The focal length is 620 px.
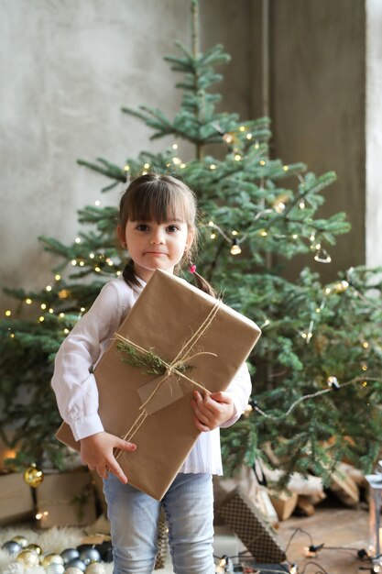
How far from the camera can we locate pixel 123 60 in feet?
10.6

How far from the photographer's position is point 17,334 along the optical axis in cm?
235

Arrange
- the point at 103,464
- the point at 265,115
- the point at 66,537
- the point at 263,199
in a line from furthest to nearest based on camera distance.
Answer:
the point at 265,115 > the point at 263,199 > the point at 66,537 > the point at 103,464

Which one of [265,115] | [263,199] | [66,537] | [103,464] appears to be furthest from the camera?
[265,115]

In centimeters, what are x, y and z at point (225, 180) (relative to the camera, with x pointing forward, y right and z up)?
(248, 14, 43)

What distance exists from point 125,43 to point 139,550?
2.68 meters

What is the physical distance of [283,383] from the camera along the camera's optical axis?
2418mm

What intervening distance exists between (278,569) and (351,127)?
1987mm

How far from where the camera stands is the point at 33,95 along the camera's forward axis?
3.01m

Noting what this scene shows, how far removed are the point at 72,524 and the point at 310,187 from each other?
165 cm

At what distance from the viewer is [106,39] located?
3.18m

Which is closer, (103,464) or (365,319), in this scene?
(103,464)

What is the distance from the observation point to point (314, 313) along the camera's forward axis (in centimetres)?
239

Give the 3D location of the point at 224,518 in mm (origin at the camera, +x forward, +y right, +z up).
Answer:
(2137, 117, -801)

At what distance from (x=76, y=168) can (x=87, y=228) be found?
1.01ft

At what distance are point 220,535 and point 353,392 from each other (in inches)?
29.2

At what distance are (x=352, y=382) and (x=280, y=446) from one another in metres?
0.37

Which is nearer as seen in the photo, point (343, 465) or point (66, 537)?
point (66, 537)

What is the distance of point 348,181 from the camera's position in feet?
9.73

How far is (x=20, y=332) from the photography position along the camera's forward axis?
2.46m

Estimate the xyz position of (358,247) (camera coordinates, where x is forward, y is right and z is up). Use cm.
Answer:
(289, 79, 19)

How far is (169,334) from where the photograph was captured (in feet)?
3.92
